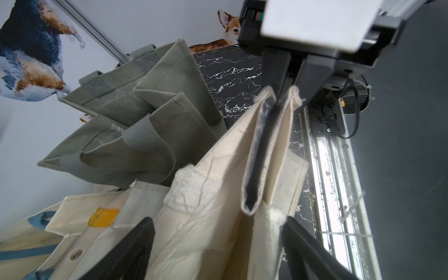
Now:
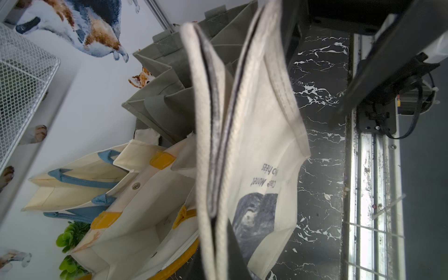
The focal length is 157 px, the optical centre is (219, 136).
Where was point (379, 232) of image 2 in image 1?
[350, 235]
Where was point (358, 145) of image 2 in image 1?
[316, 149]
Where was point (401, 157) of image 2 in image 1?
[354, 155]
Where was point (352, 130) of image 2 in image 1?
[308, 135]
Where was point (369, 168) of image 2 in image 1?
[329, 170]
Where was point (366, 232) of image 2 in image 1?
[338, 238]
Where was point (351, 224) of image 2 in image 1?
[323, 233]
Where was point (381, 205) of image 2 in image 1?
[347, 206]
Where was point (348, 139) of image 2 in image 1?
[306, 145]
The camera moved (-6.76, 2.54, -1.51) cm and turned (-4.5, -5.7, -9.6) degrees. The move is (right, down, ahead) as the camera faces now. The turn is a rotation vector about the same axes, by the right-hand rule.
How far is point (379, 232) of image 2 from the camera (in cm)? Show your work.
Same point in image 1: (350, 235)
Lens distortion: small, but non-square pixels can throw off triangulation
Depth ≈ 33.3 cm
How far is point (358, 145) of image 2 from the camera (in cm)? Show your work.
Same point in image 1: (316, 149)
Lens distortion: small
Corrected for the turn = (316, 149) rotated by (4.5, 5.7, 9.6) degrees = (335, 155)
Parallax in x = 335 − 358 = -23 px
Pixels from centre = 335 − 219 = 116 px
Depth = (focal length × move right − pixels from centre × move ahead) ÷ parallax = (157 × (-6.76) − 116 × (-1.51)) ÷ (-23) = (-1061.32 − (-175.16)) ÷ (-23) = -886.16 ÷ (-23) = 38.5 cm
